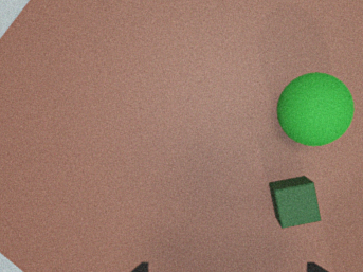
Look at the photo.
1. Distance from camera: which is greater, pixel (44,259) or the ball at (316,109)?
Pixel (44,259)
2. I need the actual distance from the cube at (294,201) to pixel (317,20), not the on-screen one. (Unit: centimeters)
11.4 cm
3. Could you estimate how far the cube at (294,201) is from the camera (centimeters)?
19.9 cm
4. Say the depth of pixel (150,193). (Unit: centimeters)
23.2 cm
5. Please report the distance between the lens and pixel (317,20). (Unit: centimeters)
21.3 cm
